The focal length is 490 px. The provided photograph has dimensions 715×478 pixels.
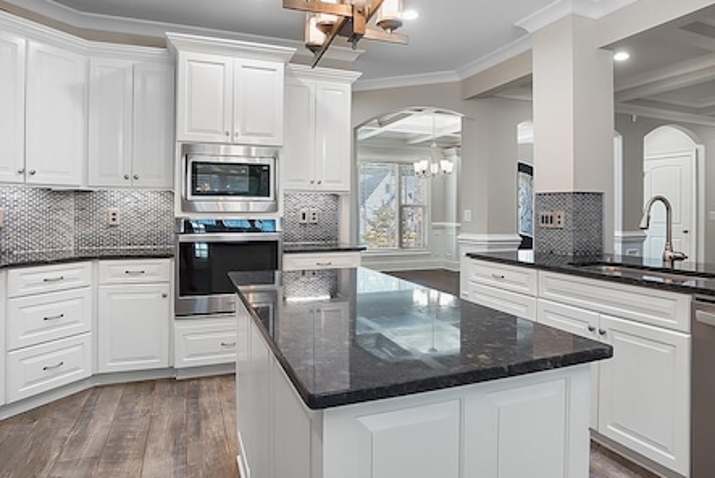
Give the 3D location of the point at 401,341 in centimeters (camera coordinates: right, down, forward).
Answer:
(11, 25, 120)

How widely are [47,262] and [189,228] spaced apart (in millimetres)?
851

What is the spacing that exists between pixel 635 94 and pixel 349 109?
3310 millimetres

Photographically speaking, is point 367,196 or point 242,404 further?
point 367,196

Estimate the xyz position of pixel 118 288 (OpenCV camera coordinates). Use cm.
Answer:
(-165, 33, 352)

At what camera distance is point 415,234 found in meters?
9.86

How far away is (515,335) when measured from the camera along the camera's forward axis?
49.6 inches

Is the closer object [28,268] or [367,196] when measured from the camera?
[28,268]

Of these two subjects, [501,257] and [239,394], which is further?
[501,257]

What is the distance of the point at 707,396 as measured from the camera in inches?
76.8

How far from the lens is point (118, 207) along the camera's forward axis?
3.87m

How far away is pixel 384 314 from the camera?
4.91ft

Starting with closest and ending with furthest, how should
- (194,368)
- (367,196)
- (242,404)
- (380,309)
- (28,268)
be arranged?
(380,309), (242,404), (28,268), (194,368), (367,196)

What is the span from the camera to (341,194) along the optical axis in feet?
14.5

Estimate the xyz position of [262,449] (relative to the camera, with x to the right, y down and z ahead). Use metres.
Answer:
(-0.31, 0.69, 1.68)

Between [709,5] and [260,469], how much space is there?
316cm

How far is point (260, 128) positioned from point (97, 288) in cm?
158

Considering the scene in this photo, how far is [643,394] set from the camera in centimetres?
224

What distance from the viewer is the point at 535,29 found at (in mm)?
3472

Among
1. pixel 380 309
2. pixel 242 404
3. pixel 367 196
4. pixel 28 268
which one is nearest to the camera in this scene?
pixel 380 309

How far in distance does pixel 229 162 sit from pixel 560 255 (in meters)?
2.45

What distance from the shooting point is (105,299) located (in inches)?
138

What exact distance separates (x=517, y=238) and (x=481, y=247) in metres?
0.43
